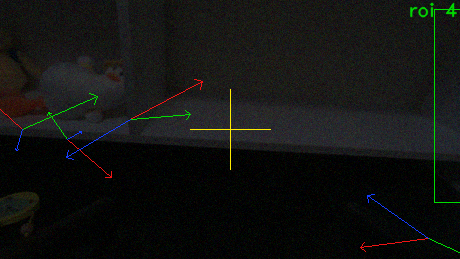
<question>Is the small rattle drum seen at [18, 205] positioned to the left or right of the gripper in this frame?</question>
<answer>left</answer>
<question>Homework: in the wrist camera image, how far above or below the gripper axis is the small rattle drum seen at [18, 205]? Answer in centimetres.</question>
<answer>13.8 down</answer>
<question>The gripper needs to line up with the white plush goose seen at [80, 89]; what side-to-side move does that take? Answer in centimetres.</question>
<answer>19.7 to the left</answer>
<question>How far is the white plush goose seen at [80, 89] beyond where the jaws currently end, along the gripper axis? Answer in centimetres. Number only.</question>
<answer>21.6</answer>
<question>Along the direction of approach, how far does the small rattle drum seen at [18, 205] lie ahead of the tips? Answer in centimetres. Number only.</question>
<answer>12.8</answer>
